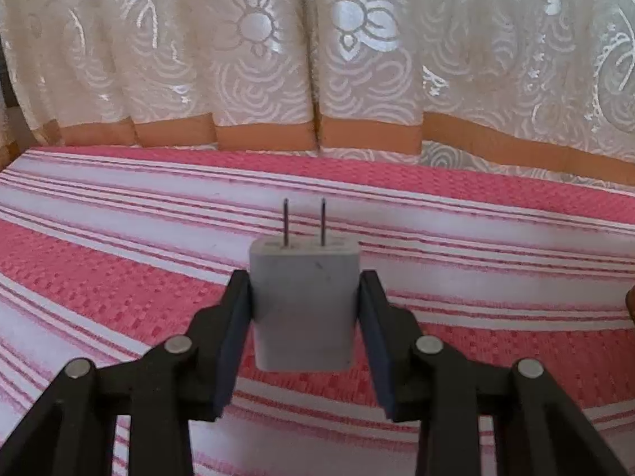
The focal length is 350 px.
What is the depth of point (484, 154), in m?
0.288
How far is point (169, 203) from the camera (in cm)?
26.0
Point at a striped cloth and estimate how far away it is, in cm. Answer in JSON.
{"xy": [93, 254], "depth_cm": 21.2}
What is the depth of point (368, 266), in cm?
20.5
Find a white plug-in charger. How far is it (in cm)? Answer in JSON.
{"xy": [302, 279], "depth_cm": 10.9}
